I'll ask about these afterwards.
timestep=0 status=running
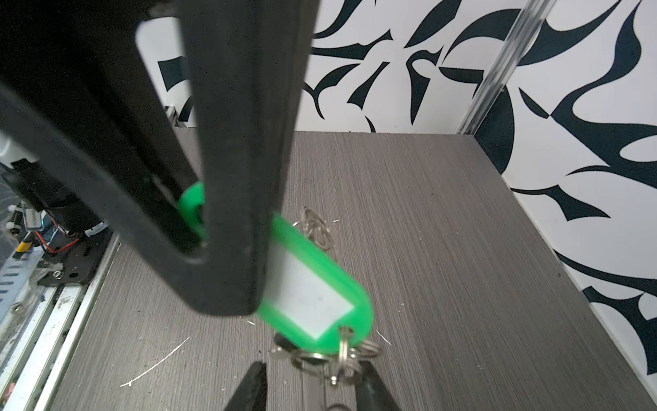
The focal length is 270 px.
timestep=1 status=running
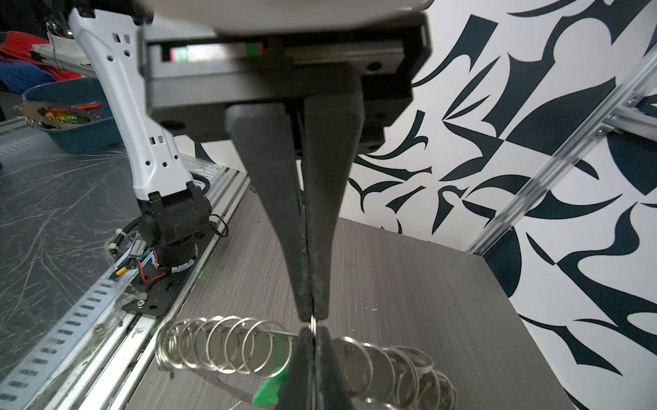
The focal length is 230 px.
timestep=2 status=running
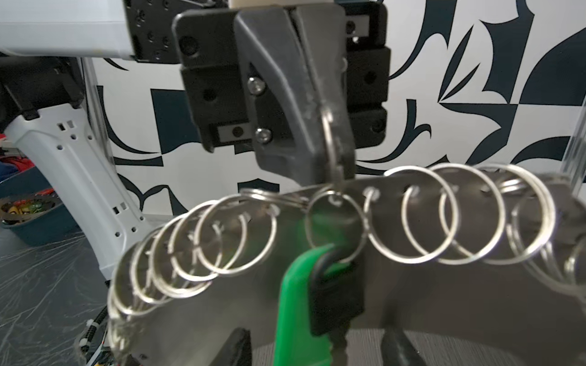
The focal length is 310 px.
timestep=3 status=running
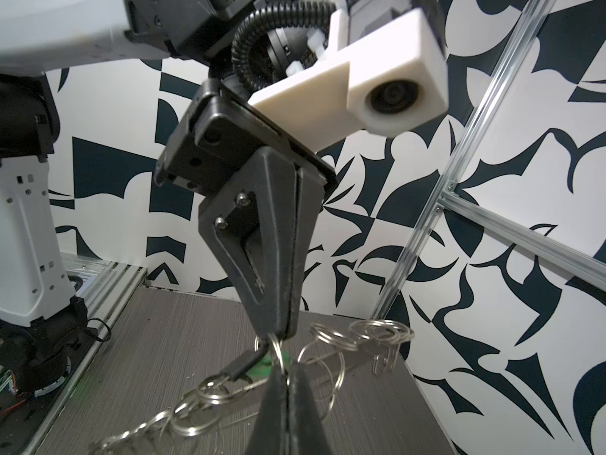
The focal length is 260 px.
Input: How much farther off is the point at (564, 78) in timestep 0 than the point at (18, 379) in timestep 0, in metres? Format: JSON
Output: {"value_m": 0.257}
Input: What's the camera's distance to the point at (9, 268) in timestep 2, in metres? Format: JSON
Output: {"value_m": 0.623}
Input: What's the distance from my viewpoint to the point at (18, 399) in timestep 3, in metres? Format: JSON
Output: {"value_m": 0.338}
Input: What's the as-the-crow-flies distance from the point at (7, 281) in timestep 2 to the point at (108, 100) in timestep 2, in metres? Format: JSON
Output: {"value_m": 0.356}
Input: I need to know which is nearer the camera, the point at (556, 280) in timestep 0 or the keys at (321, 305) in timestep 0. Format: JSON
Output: {"value": "keys at (321, 305) in timestep 0"}
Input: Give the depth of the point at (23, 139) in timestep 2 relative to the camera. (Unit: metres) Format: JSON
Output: {"value_m": 0.344}
